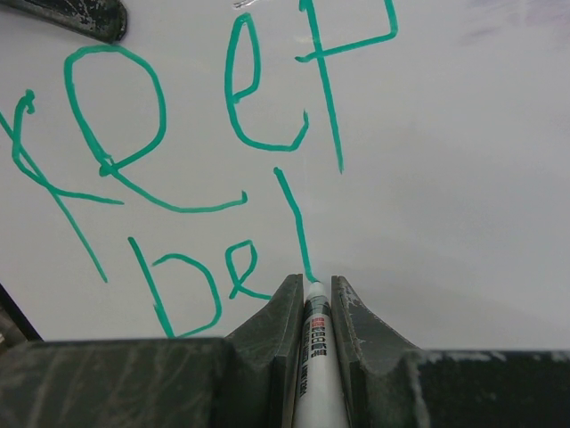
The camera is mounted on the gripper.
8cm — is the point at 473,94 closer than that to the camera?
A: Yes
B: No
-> B
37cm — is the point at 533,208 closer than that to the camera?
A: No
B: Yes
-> B
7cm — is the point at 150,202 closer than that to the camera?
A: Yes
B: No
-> B
